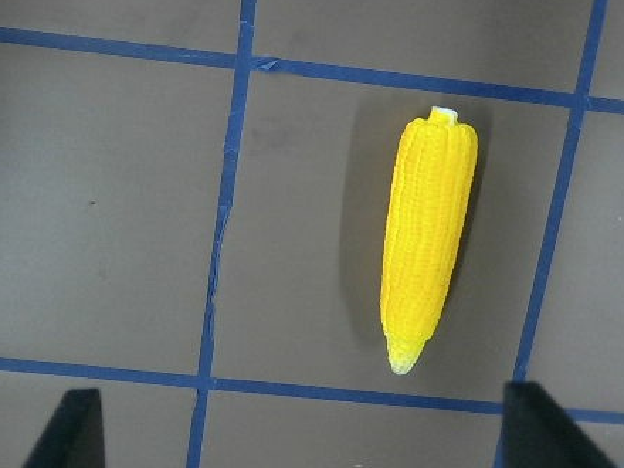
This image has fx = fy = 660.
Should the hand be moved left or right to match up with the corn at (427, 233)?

Right.

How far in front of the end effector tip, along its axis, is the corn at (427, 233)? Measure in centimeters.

Roughly 26.9 cm.

